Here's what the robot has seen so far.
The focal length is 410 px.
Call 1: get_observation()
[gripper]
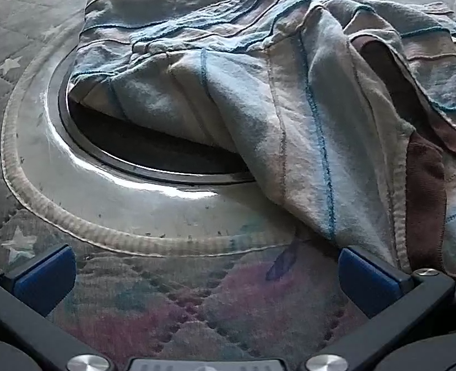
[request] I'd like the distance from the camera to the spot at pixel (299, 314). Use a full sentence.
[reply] The distance from the camera to the spot at pixel (299, 314) is 16 cm.
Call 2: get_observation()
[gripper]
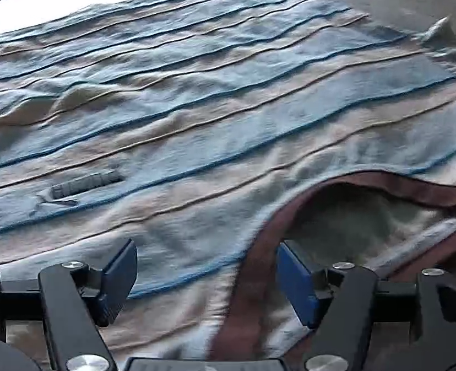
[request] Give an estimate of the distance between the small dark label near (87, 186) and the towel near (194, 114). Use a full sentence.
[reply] The direct distance between the small dark label near (87, 186) and the towel near (194, 114) works out to 9 cm.
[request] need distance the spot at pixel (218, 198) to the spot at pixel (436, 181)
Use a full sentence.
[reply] Between the spot at pixel (218, 198) and the spot at pixel (436, 181), the distance is 13 cm.
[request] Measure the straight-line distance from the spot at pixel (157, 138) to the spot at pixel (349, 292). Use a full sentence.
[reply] The straight-line distance between the spot at pixel (157, 138) and the spot at pixel (349, 292) is 19 cm.
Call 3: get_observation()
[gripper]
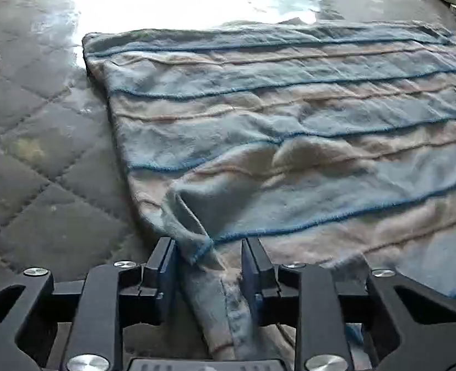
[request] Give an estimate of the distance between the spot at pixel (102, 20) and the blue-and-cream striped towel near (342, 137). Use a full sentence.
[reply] As the crow flies, the spot at pixel (102, 20) to the blue-and-cream striped towel near (342, 137) is 25 cm.
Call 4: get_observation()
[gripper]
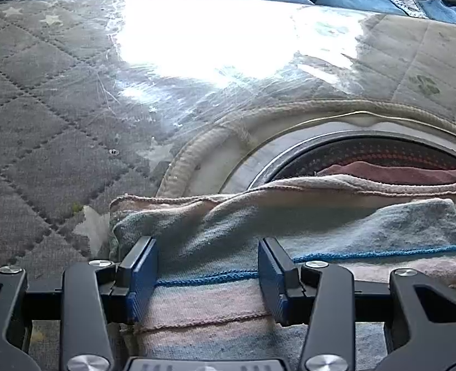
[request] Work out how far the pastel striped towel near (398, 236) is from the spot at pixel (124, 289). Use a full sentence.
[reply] distance from the pastel striped towel near (398, 236) to the spot at pixel (124, 289) is roughly 15 cm
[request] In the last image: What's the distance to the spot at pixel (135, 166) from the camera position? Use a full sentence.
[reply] The estimated depth of the spot at pixel (135, 166) from the camera is 22 cm.
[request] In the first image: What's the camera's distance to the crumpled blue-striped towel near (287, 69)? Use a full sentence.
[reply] The camera is separated from the crumpled blue-striped towel near (287, 69) by 25 cm.
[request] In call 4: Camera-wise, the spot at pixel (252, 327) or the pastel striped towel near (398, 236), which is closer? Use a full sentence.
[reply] Of the pastel striped towel near (398, 236) and the spot at pixel (252, 327), the one nearer the lens is the spot at pixel (252, 327).
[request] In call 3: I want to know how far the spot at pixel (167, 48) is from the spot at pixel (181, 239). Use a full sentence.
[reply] A string stretched from the spot at pixel (167, 48) to the spot at pixel (181, 239) would measure 20 cm.
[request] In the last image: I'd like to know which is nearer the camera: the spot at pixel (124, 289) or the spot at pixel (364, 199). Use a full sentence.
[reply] Of the two, the spot at pixel (124, 289) and the spot at pixel (364, 199), the one nearest the camera is the spot at pixel (124, 289).
